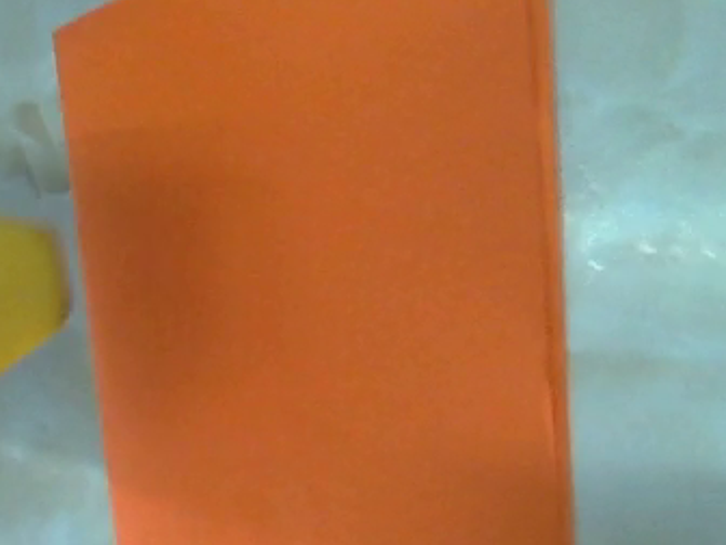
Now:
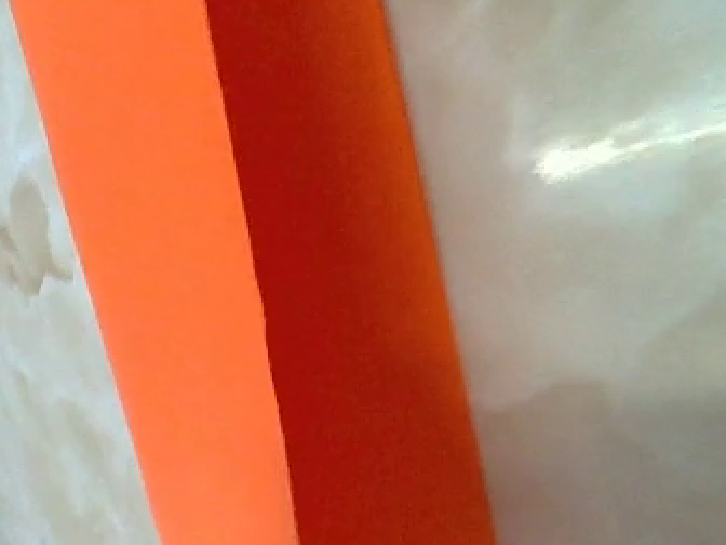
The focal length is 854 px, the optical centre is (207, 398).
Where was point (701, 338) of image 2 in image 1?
out of view
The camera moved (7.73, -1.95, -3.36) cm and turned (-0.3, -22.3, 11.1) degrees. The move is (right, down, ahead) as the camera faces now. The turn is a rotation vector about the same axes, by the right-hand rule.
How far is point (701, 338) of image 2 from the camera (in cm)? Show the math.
Same point in image 1: out of view, so can't triangulate
Depth by eye ≈ 7.6 cm
